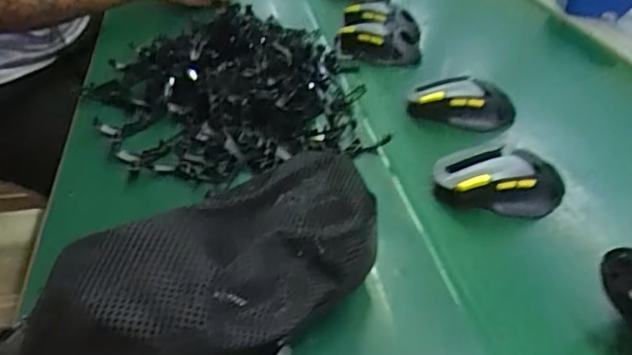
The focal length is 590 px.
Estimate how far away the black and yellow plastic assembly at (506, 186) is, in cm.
52.0
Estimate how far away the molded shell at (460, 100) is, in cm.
63.4
